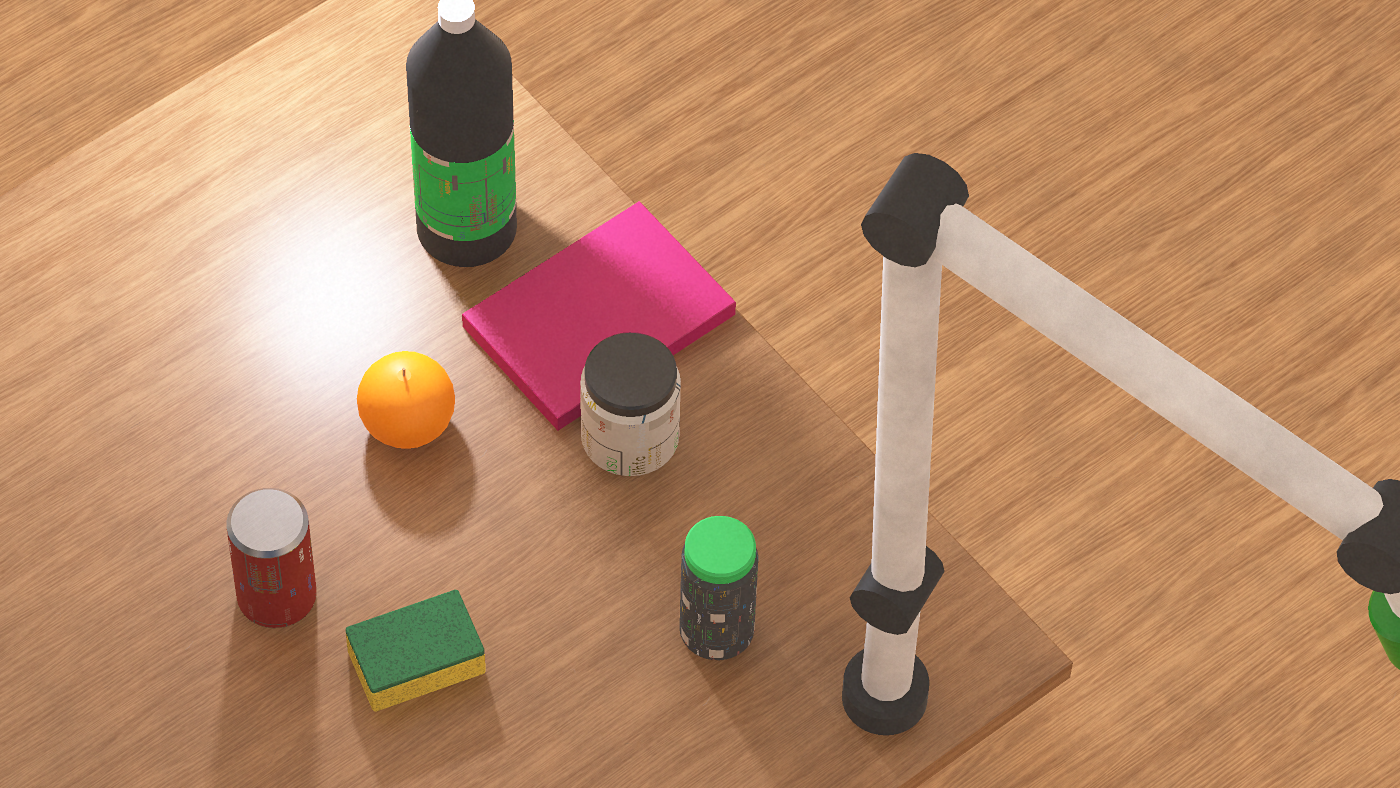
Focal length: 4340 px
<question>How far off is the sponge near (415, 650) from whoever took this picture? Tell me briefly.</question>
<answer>Roughly 353 cm.</answer>
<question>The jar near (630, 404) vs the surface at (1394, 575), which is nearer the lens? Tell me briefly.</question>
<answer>The surface at (1394, 575) is closer.</answer>
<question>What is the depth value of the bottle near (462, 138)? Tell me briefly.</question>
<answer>The bottle near (462, 138) sits about 362 cm away.</answer>
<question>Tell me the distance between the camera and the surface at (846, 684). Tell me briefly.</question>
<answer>352 cm.</answer>
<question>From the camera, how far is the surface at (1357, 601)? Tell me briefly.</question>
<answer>It's 442 cm away.</answer>
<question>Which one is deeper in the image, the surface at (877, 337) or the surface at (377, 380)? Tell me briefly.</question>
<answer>The surface at (877, 337) is farther.</answer>
